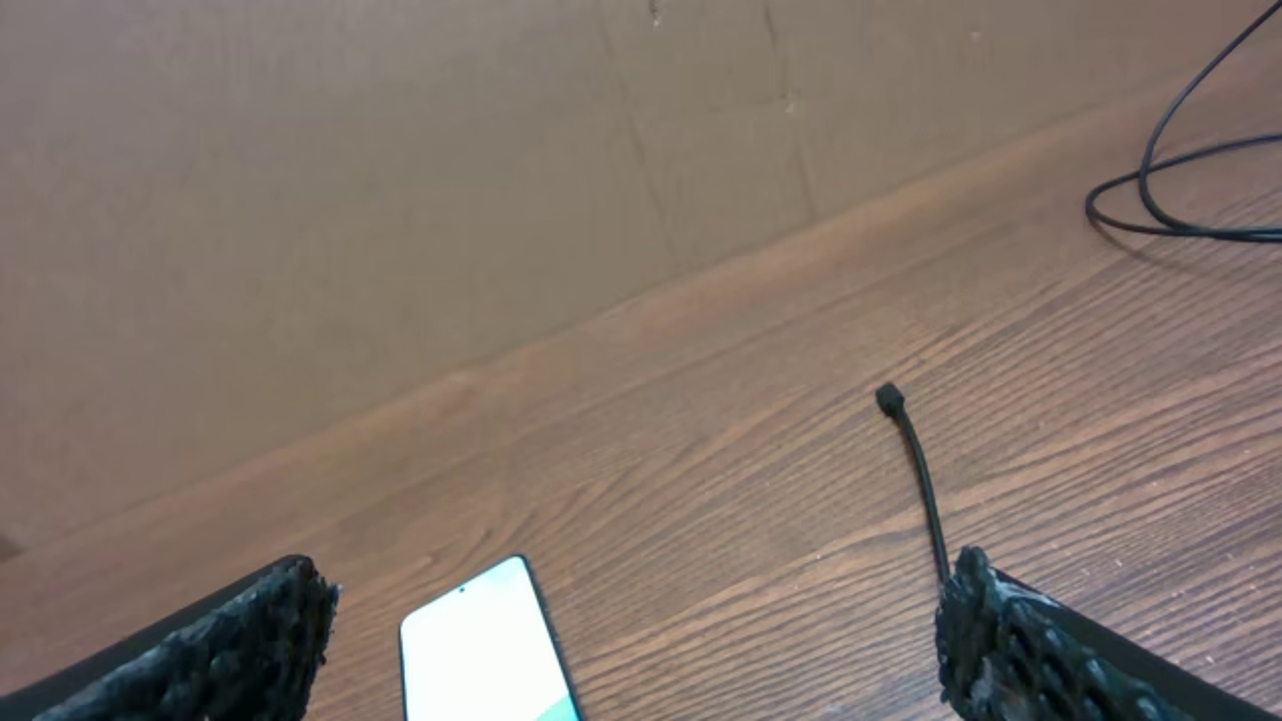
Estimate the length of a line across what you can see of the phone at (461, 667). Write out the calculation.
Actual span ≈ 7.7 cm
Opposite edges: (402, 688), (553, 635)
Span in the image = √((553 − 402)² + (688 − 635)²) = 160 px
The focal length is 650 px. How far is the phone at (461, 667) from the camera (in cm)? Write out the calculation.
Distance from the camera = focal length × actual span ÷ span in the image = 650 × 7.7 ÷ 160 = 31.3 cm
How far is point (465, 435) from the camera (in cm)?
51.2
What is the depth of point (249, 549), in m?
0.47
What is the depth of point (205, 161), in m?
0.51
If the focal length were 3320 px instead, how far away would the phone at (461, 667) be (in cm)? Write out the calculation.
Distance from the camera = focal length × actual span ÷ span in the image = 3320 × 7.7 ÷ 160 = 159.8 cm
